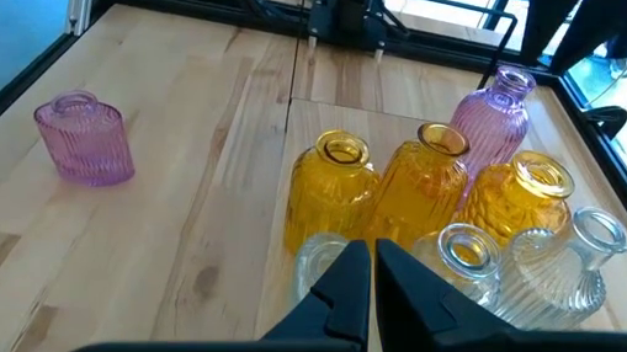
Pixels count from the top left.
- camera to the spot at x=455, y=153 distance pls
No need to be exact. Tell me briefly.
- Maybe 26 centimeters.
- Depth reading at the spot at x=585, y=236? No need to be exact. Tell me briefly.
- Close to 20 centimeters.
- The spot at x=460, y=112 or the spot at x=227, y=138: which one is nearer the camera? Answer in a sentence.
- Pretty sure it's the spot at x=460, y=112.
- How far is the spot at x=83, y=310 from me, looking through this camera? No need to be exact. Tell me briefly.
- Approximately 30 centimeters.
